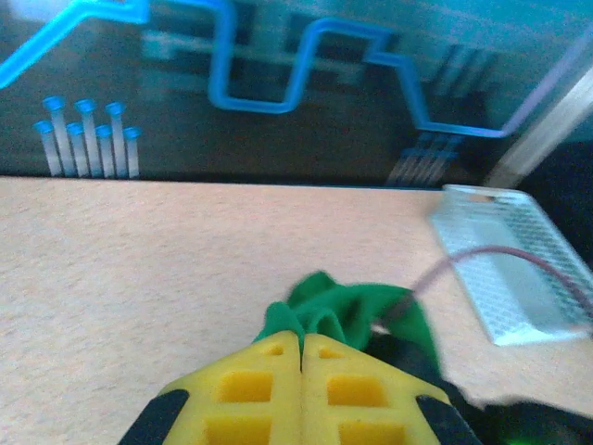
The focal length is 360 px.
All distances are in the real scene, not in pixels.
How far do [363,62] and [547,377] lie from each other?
1.842ft

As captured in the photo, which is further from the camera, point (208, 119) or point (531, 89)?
point (531, 89)

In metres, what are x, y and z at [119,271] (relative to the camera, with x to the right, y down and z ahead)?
(-0.235, 0.065, 0.478)

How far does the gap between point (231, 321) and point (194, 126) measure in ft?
0.970

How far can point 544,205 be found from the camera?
0.751 metres

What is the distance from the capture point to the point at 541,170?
0.756 metres

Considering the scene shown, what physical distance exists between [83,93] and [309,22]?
0.313m

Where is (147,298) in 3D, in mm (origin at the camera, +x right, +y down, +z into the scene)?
(-192, 98, 465)

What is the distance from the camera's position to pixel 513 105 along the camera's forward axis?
2.234 ft

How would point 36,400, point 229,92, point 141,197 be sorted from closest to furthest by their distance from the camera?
point 36,400
point 229,92
point 141,197

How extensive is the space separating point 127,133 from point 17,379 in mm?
338

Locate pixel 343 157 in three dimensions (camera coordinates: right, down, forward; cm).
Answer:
(8.8, -12.2, 68.0)

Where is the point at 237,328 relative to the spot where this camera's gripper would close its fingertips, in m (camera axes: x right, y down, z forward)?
(-0.078, 0.105, 0.379)

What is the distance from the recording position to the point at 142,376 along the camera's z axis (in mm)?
404

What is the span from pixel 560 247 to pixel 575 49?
1.131 ft

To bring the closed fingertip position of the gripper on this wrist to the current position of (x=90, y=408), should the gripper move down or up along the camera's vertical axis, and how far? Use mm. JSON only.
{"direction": "down", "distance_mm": 160}

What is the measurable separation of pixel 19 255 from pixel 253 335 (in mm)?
314

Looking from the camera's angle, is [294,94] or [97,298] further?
[294,94]

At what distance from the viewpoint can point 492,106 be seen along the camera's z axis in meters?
0.669

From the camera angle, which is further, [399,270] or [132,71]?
[399,270]

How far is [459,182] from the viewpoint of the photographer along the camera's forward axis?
0.831 meters

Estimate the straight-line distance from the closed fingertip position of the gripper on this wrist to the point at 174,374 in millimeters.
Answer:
379

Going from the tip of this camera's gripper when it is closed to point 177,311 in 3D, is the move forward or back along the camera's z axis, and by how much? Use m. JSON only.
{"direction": "forward", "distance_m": 0.371}

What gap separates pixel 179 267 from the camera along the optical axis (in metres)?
0.506

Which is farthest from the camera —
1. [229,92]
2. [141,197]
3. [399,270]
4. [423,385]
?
[399,270]

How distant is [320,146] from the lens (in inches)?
25.42

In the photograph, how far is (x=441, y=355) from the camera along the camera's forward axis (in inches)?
20.84
